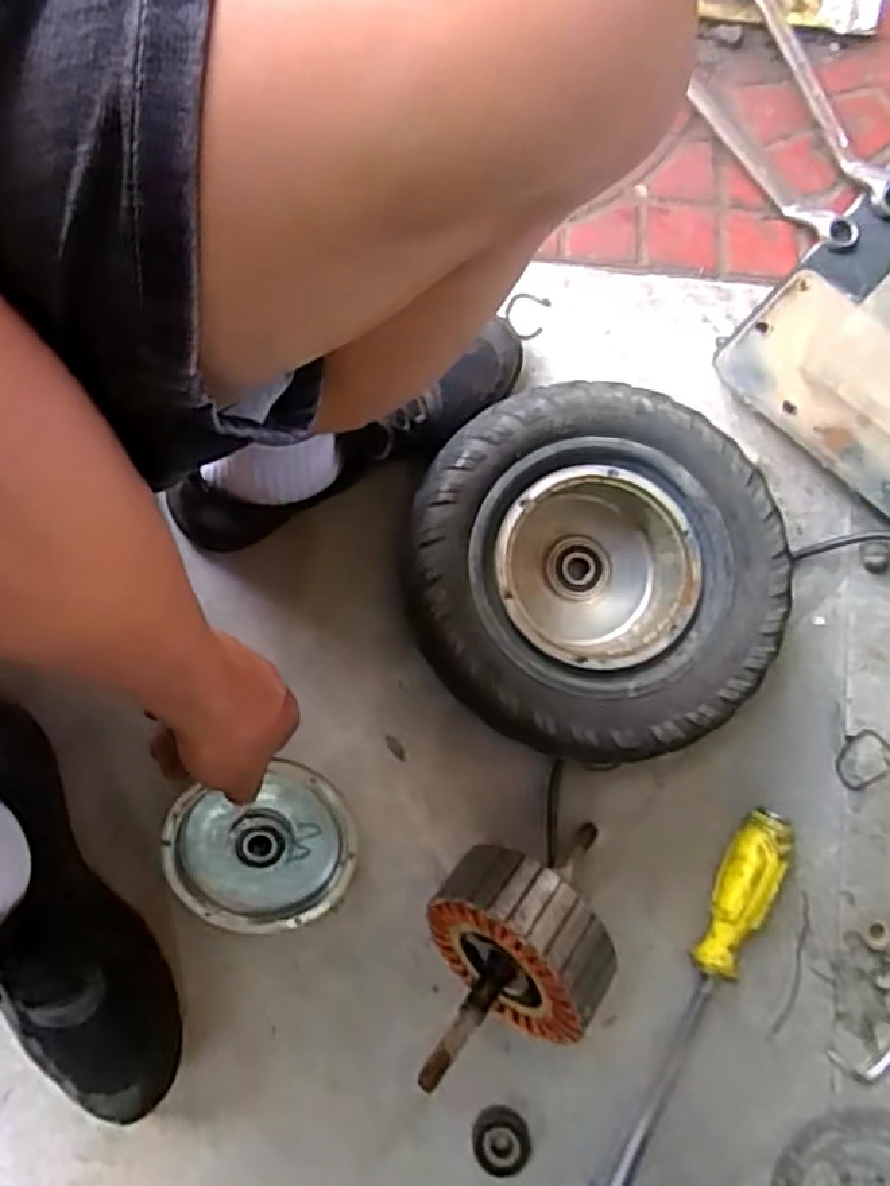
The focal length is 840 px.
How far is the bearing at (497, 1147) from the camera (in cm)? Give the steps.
Opposite edges: (501, 1105), (501, 1179)
Actual size ≈ 5.1 cm
Size in the image = 1179 − 1105 = 74 px
Distance = focal length × actual size / size in the image = 840 × 5.1 / 74 = 57.9 cm
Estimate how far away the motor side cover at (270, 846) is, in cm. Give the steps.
Opposite edges: (160, 848), (358, 848)
Actual size ≈ 13.9 cm
Size in the image = 358 − 160 = 198 px
Distance = focal length × actual size / size in the image = 840 × 13.9 / 198 = 59.0 cm
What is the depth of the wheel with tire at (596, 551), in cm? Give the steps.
Opposite edges: (400, 573), (793, 573)
Actual size ≈ 28.0 cm
Size in the image = 793 − 400 = 393 px
Distance = focal length × actual size / size in the image = 840 × 28.0 / 393 = 59.8 cm
